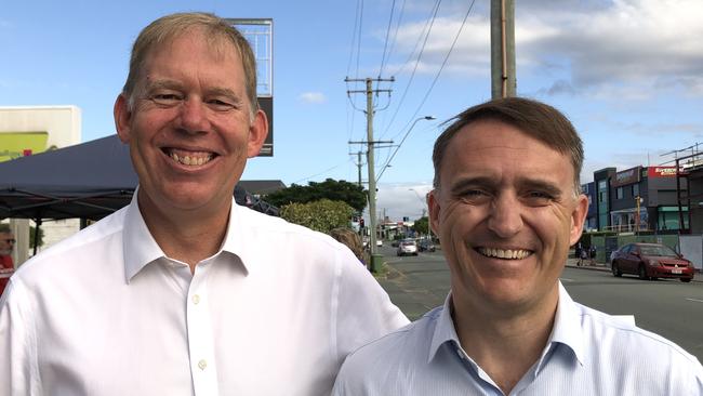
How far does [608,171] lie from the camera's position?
6238 centimetres

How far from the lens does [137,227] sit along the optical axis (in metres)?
2.12

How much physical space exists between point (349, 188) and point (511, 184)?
63171 millimetres

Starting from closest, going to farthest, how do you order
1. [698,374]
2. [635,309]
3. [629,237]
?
1. [698,374]
2. [635,309]
3. [629,237]

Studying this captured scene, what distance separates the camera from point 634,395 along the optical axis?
1624 mm

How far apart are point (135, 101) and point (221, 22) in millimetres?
381

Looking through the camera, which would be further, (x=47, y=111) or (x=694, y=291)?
(x=47, y=111)

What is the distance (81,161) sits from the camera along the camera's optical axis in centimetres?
758

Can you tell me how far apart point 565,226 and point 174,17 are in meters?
1.36

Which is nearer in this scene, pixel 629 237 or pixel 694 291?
pixel 694 291

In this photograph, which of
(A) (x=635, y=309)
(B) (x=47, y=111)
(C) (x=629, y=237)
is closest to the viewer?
(A) (x=635, y=309)

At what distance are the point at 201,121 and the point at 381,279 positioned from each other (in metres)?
24.5

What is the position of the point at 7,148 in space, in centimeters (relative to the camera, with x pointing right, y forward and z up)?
(-1332, 2597, 190)

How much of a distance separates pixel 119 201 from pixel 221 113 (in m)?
6.72

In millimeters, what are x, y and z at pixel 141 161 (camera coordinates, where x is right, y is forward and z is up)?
(-648, 2068, 112)

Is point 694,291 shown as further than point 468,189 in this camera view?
Yes

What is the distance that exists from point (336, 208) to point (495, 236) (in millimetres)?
31249

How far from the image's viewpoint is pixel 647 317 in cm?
1330

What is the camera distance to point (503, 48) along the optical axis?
8.11 meters

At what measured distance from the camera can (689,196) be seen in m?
37.0

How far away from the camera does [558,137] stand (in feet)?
5.87

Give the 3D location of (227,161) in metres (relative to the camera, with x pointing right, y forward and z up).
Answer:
(-0.39, 2.12, 0.11)

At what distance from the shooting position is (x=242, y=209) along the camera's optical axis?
237cm
